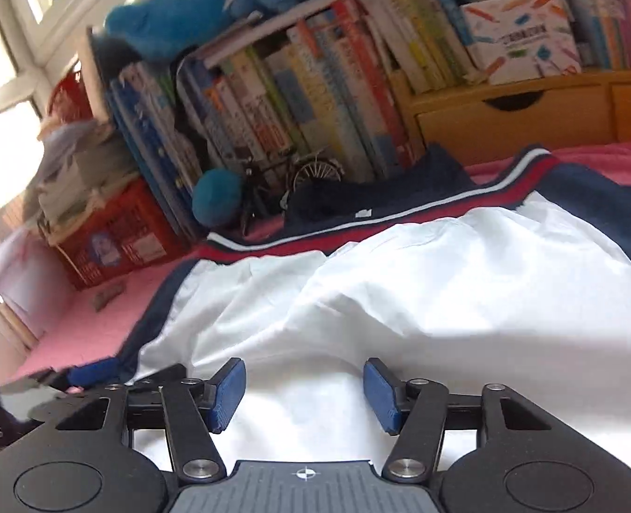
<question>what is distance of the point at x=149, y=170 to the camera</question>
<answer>Roughly 451 mm.</answer>
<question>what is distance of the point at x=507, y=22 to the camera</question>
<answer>Roughly 258 mm.</answer>
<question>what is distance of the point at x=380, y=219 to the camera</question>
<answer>Roughly 274 mm.</answer>
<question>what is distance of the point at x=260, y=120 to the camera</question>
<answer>Roughly 427 mm.</answer>
